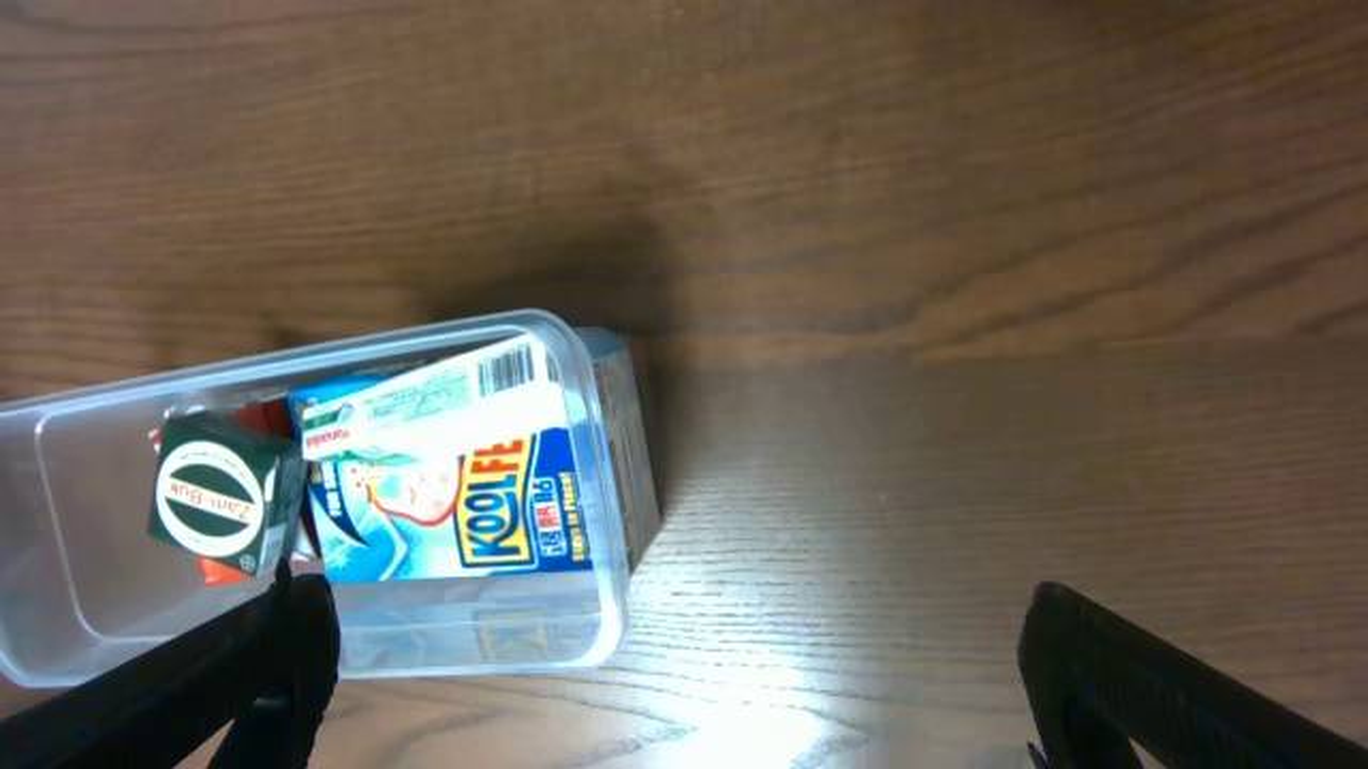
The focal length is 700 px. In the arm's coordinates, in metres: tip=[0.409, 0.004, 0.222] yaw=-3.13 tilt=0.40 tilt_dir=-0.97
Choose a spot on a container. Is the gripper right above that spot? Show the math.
Container: at (107, 594)
Going straight down, the gripper lands at: (795, 409)
Gap right in the image ≈ -0.351 m
Gap up in the image ≈ -0.105 m
Image right, in the arm's axes = (cos(yaw), sin(yaw)) = (cos(-3.13), sin(-3.13)) = (-1.000, -0.012)
Image up, in the arm's axes = (-sin(yaw), cos(yaw)) = (0.012, -1.000)
Move = gap right × image right + gap up × image up = -0.351 × (-1.000, -0.012) + (-0.105) × (0.012, -1.000) = (0.350, 0.109) m
Goal = tip + move = (0.409, 0.004) + (0.350, 0.109) = (0.759, 0.113) m
Distance to move = √(0.350² + 0.109²) = 0.367 m
Lined up (within 0.02 m)? 0.367 ≥ 0.02, so no
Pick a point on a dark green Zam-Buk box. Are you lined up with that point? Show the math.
Dark green Zam-Buk box: at (229, 468)
Going straight down, the gripper lands at: (795, 409)
Gap right in the image ≈ -0.254 m
Gap up in the image ≈ -0.029 m
Image right, in the arm's axes = (cos(yaw), sin(yaw)) = (cos(-3.13), sin(-3.13)) = (-1.000, -0.012)
Image up, in the arm's axes = (-sin(yaw), cos(yaw)) = (0.012, -1.000)
Move = gap right × image right + gap up × image up = -0.254 × (-1.000, -0.012) + (-0.029) × (0.012, -1.000) = (0.254, 0.032) m
Goal = tip + move = (0.409, 0.004) + (0.254, 0.032) = (0.663, 0.036) m
Distance to move = √(0.254² + 0.032²) = 0.256 m
Lined up (within 0.02 m)? 0.256 ≥ 0.02, so no
